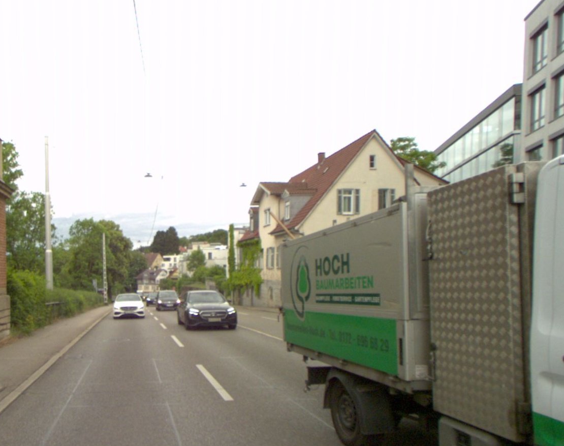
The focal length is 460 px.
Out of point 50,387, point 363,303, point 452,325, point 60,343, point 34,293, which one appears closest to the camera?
point 452,325

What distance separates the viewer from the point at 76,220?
2756 inches

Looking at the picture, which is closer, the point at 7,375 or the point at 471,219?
the point at 471,219

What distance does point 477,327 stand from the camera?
2.55 metres

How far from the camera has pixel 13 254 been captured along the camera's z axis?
5227 centimetres

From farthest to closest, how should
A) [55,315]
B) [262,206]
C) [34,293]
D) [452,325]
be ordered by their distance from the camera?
[262,206]
[55,315]
[34,293]
[452,325]

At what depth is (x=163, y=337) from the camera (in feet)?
49.6

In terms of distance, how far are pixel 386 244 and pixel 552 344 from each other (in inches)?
53.2

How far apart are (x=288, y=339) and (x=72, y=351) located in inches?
322

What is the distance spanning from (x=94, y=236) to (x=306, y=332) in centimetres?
7147

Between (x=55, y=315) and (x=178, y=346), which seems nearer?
(x=178, y=346)

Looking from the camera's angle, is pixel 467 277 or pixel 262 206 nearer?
pixel 467 277

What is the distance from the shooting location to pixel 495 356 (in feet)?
7.96

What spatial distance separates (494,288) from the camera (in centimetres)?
286

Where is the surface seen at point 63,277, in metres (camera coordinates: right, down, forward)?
(-32.46, 7.64, 63.25)

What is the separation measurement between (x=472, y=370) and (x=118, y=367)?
816 cm

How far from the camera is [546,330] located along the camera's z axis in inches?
106

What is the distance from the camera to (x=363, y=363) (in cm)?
418

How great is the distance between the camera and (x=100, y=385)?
7.23 m

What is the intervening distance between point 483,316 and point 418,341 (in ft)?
1.84

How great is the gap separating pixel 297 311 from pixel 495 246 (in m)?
2.69

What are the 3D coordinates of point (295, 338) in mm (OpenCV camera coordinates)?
(111, 1285, 5327)

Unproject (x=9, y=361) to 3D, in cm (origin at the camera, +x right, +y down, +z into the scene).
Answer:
(-615, 307, 906)
